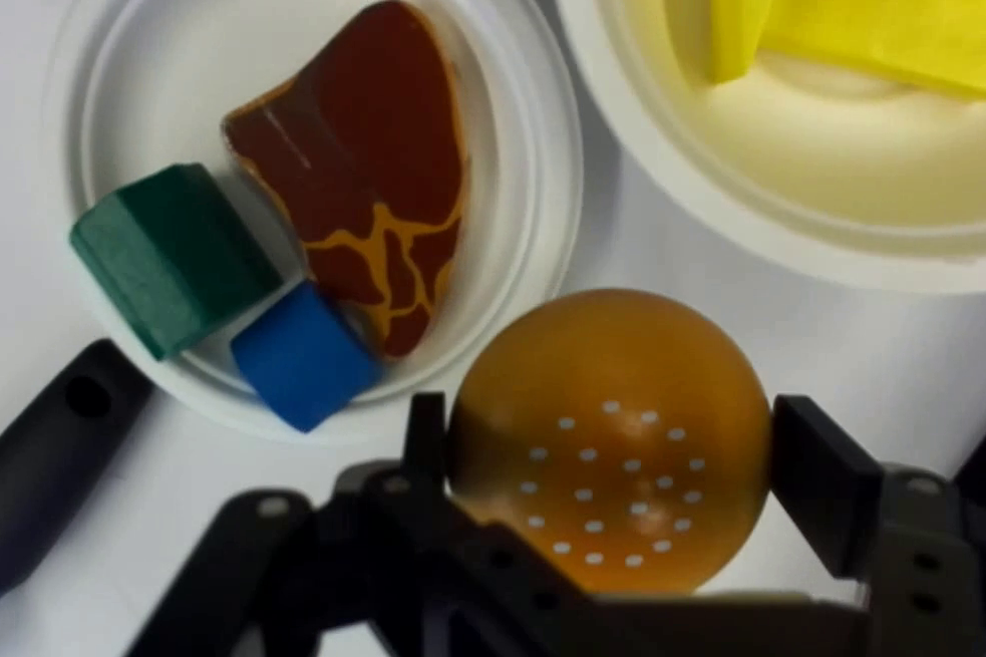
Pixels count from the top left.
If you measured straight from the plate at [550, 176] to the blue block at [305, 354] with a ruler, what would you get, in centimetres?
8.0
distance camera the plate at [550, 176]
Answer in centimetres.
19.0
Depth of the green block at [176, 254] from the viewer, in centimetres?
18.4
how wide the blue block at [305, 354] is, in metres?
0.031
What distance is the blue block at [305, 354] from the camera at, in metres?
0.199
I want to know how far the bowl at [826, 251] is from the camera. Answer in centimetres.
17.2
